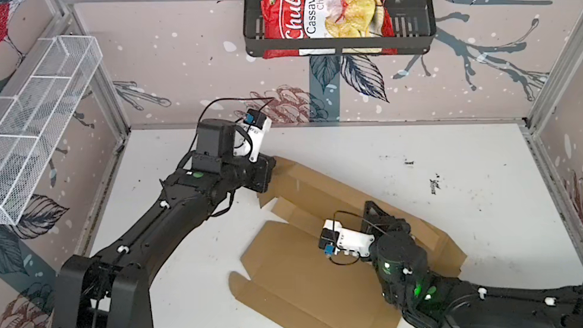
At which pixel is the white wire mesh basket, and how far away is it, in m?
(0, 186), 0.710 m
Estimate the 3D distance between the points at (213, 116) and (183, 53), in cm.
21.3
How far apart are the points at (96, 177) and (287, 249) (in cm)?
56.8
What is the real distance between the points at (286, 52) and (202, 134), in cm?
31.0
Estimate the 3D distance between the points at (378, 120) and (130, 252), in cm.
90.3
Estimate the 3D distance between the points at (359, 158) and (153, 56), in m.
0.59
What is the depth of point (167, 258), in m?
0.57
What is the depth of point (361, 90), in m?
1.21
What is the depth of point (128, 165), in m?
1.18
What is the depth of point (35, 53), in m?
0.87
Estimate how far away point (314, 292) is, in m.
0.92
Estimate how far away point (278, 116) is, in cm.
126.0
